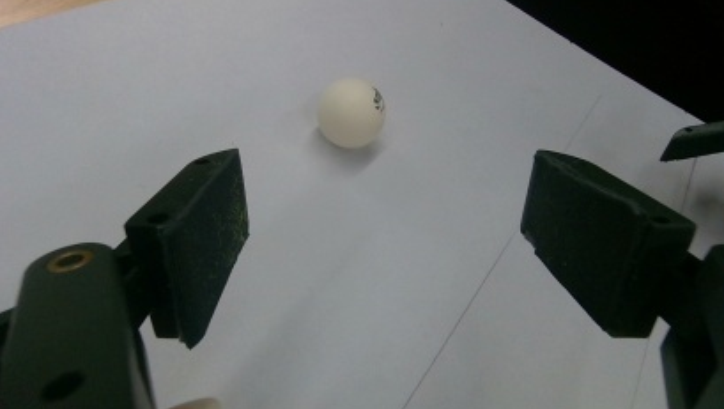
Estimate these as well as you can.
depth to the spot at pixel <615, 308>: 8 centimetres
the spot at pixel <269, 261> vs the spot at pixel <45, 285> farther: The spot at pixel <269, 261>
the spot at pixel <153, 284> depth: 7 centimetres
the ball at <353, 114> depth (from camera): 21 centimetres
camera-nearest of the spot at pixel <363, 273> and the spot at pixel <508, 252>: The spot at pixel <363, 273>
